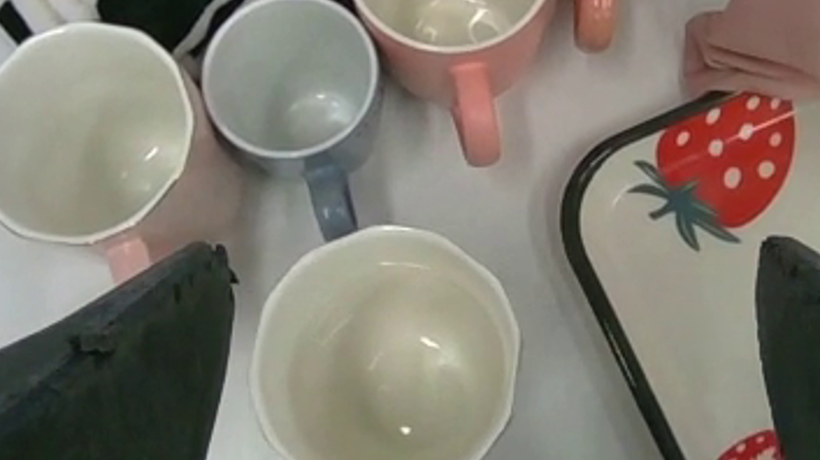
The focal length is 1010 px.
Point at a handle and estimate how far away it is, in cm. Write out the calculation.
Position in the image: (477, 124)
Opposite edges: (466, 62), (484, 165)
Apparent span = √((484 - 466)² + (165 - 62)²) = 105 px
Physical span ≈ 4.0 cm
Depth = focal length × physical span / apparent span = 1010 × 4.0 / 105 = 38.5 cm
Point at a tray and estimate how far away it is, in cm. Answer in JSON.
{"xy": [670, 284], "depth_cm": 45.0}
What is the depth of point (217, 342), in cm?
14.0
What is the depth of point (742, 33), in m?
0.422
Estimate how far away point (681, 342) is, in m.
0.442
